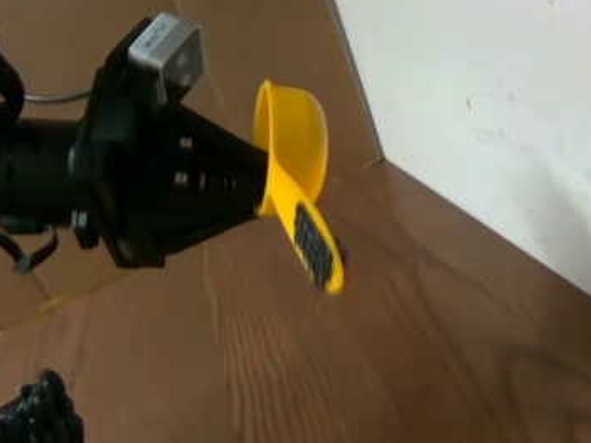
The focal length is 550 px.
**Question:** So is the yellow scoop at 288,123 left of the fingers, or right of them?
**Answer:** left

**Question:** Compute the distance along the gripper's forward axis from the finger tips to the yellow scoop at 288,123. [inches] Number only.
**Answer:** 6

